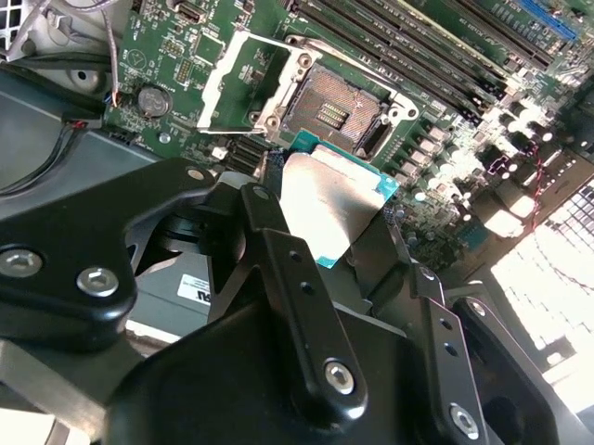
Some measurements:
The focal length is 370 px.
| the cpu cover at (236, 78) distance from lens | 0.24 meters |
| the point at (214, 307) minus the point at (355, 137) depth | -0.16 meters |
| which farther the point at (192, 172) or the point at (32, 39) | The point at (32, 39) |
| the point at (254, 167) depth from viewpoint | 0.28 meters |
